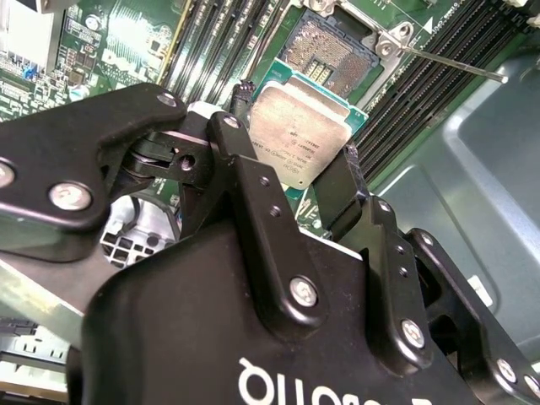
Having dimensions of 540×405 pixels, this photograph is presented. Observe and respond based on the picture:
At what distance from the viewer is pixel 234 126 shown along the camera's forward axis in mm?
116

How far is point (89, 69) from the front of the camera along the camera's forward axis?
0.644 feet

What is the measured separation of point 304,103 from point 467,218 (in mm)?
114

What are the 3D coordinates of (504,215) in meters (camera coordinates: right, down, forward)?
(0.116, 0.007, 0.162)

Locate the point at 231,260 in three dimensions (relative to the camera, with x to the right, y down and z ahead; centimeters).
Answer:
(-0.8, 1.3, 7.4)

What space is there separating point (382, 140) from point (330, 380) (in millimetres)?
192

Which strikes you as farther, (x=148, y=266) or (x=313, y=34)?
(x=313, y=34)

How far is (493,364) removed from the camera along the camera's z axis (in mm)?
84

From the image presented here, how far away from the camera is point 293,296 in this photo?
65mm

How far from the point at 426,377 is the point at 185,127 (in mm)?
98

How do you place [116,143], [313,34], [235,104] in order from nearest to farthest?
1. [116,143]
2. [235,104]
3. [313,34]

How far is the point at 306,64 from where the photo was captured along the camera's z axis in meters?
0.191

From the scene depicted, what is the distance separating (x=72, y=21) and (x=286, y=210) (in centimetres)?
17.6

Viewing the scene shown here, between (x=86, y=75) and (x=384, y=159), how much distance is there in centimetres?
20.0

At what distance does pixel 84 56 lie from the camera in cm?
19.1

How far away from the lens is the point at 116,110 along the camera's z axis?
88mm

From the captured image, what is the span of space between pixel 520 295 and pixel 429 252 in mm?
61

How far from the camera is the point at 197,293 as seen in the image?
6.4 centimetres

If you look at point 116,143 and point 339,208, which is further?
point 339,208

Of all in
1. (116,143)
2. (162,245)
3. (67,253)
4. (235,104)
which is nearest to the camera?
(67,253)

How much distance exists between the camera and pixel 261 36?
0.184 metres

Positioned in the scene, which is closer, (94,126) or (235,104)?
(94,126)

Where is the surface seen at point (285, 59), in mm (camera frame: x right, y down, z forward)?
(10, -81, 190)
